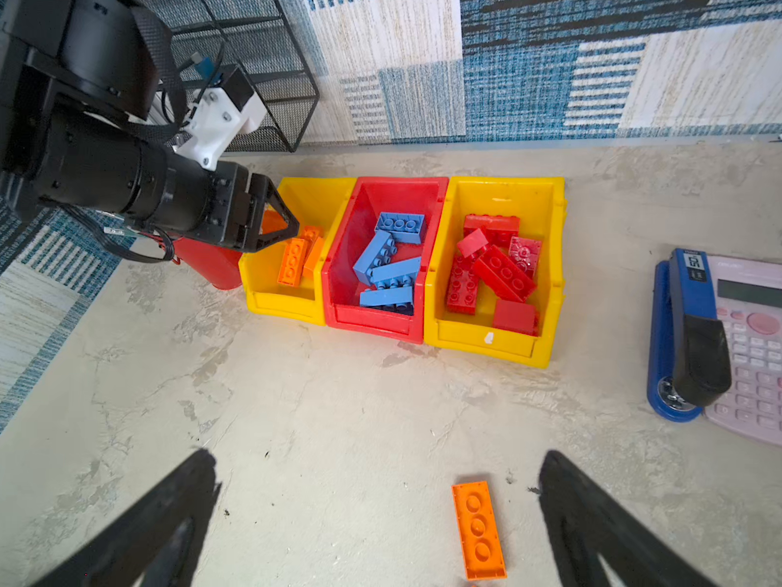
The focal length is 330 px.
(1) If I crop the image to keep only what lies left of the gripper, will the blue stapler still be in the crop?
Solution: no
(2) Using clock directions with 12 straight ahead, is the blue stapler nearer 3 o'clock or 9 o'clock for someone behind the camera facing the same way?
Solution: 3 o'clock
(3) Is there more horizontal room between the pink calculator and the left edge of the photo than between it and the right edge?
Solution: yes
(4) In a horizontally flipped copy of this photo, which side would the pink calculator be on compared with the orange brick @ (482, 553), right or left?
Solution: left
